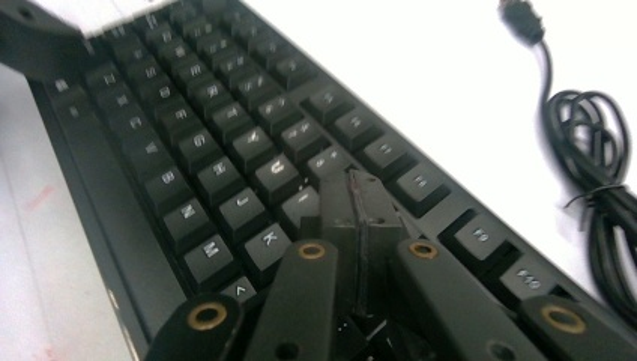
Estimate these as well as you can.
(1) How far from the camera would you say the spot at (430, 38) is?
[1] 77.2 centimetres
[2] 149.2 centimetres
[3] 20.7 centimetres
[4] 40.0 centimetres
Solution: 3
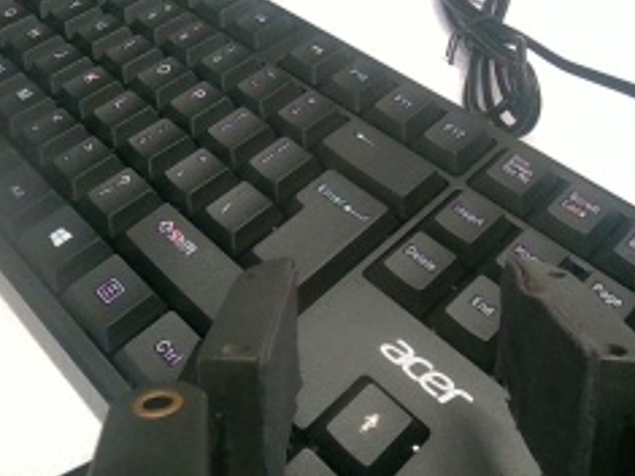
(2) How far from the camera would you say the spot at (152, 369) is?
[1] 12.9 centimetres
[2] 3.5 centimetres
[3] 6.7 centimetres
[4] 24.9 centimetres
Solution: 1
